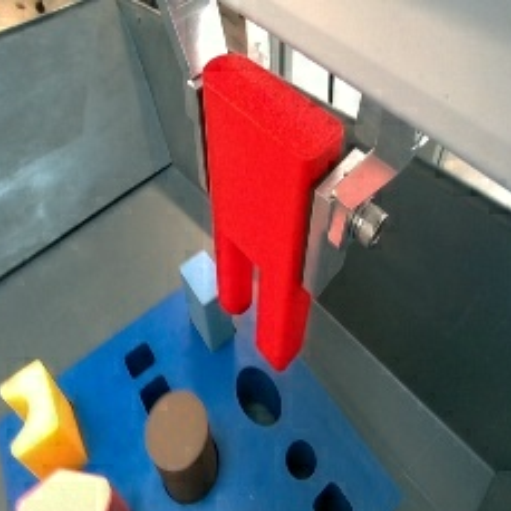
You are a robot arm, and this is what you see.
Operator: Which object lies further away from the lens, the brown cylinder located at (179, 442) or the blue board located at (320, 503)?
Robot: the blue board
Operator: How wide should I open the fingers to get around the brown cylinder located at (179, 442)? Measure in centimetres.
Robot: about 3.8 cm
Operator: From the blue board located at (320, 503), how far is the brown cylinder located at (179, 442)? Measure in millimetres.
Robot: about 118 mm
